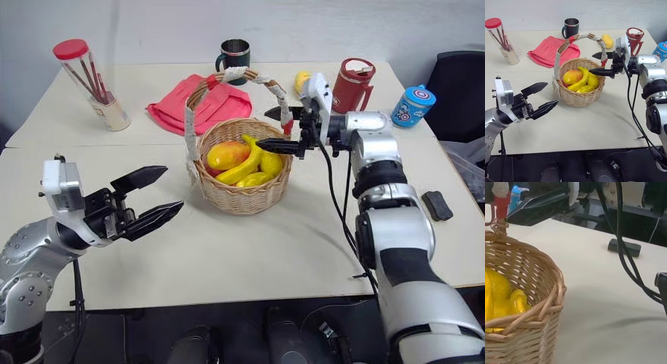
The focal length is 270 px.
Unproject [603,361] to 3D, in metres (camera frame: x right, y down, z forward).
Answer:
(0.030, 0.100, 0.320)

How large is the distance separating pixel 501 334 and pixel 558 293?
71 millimetres

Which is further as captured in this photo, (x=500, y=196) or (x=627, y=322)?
(x=627, y=322)

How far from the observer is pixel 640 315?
422 millimetres

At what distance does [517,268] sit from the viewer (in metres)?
0.340

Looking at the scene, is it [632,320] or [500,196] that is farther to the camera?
[632,320]

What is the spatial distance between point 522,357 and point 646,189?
229 mm

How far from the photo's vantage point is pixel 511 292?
13.00 inches

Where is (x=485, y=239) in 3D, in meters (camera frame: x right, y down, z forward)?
(-0.115, -0.042, 0.333)

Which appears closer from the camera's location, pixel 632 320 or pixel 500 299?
pixel 500 299

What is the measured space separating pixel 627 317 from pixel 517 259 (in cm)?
18.2

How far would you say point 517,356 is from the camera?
20.1cm

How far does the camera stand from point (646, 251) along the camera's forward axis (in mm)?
715

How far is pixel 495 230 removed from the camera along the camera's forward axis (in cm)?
32.7

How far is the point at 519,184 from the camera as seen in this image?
348mm

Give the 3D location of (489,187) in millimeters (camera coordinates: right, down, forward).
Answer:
(-99, -98, 300)

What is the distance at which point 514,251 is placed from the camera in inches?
13.18

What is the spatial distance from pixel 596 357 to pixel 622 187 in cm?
20.0

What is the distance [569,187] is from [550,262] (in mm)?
89

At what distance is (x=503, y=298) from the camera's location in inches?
12.15

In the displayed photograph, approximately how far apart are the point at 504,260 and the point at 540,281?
6.6 centimetres
